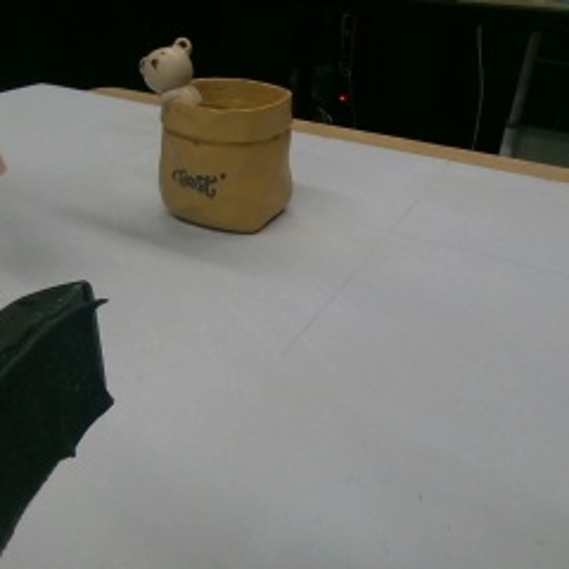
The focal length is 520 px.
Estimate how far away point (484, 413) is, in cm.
20.1
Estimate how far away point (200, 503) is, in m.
0.166
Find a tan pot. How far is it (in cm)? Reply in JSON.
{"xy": [224, 141], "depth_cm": 28.5}
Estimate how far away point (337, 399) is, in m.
0.206
